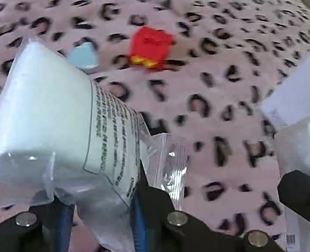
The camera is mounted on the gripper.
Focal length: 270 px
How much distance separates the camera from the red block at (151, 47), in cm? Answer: 34.2
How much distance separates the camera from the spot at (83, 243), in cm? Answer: 23.7
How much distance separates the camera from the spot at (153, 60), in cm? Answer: 34.4
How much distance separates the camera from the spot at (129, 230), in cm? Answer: 10.9
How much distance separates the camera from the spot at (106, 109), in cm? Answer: 9.9
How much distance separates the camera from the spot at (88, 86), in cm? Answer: 9.9
